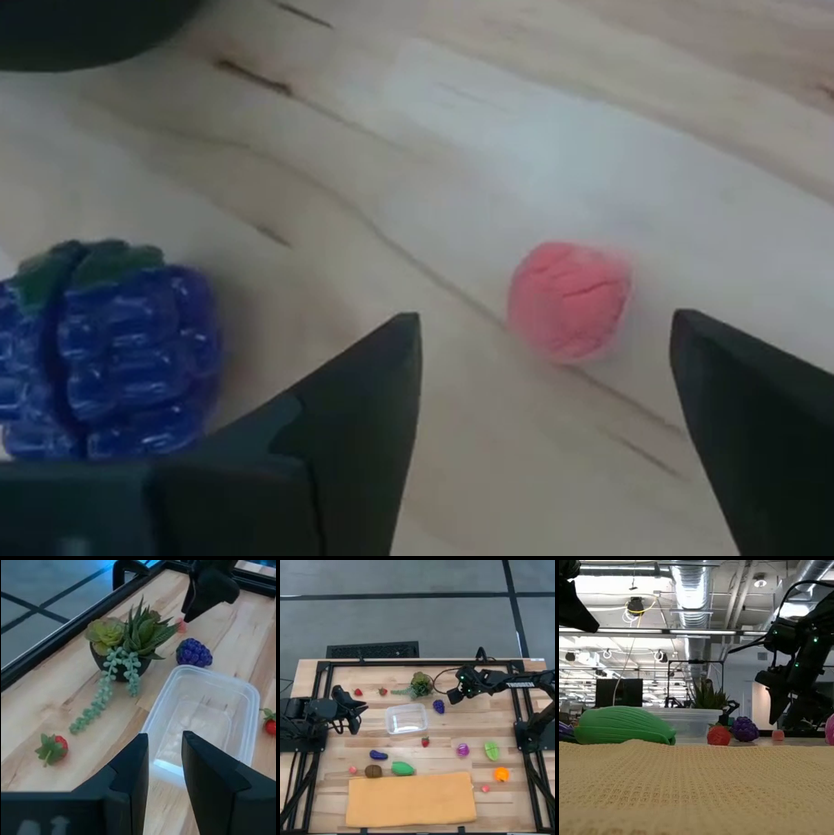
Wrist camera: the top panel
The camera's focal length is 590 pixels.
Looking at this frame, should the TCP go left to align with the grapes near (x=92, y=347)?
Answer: yes
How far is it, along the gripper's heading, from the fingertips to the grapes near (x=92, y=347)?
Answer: 5mm
